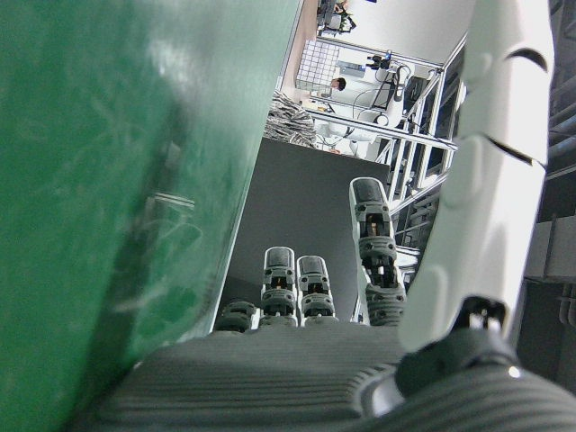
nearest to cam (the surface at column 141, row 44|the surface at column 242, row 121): surface at column 141, row 44
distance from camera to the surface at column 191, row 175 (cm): 11
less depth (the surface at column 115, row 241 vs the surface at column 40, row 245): surface at column 40, row 245
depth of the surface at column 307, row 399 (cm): 7
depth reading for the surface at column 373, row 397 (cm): 7
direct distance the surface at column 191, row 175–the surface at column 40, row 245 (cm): 6
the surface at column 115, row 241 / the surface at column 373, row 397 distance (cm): 5
